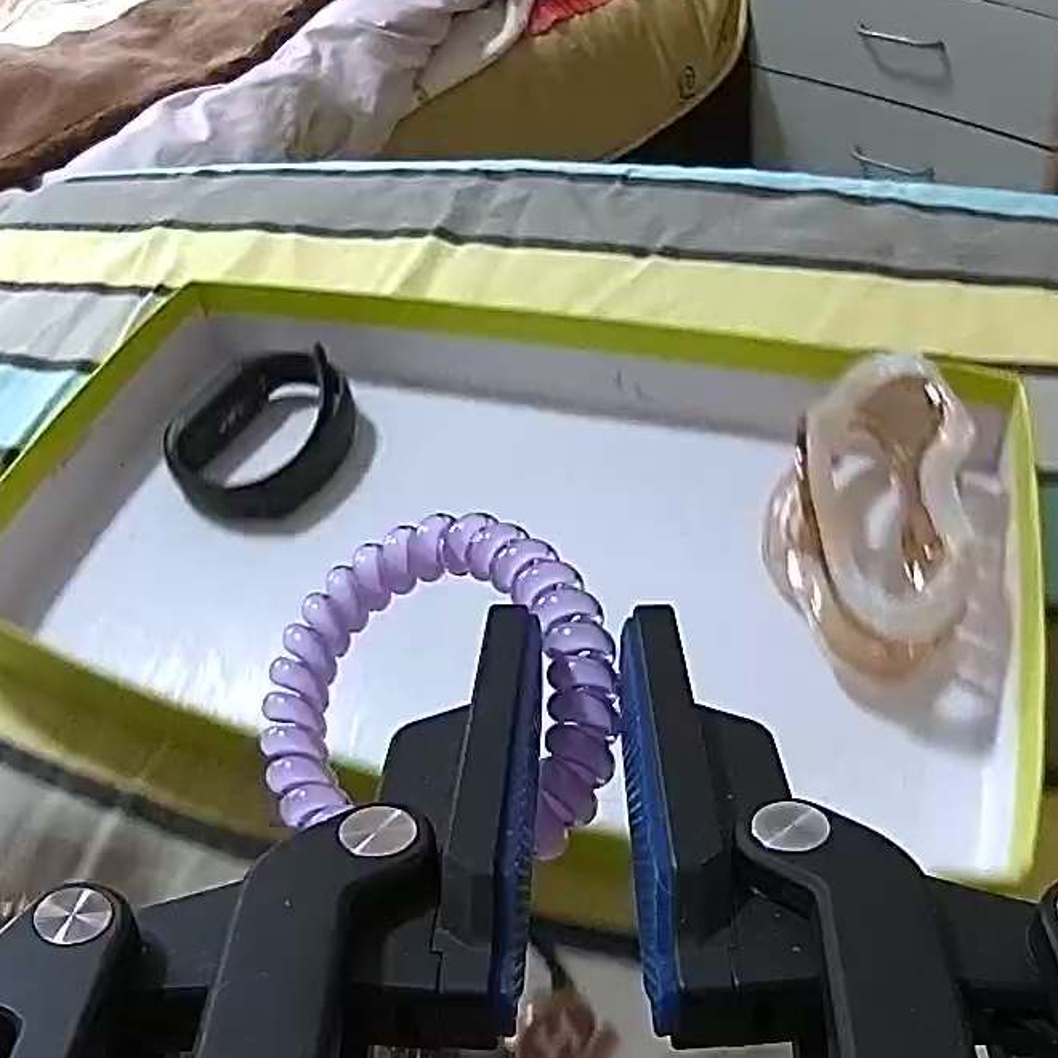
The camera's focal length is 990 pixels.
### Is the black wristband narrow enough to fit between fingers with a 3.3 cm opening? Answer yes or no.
no

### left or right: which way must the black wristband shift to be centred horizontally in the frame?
right

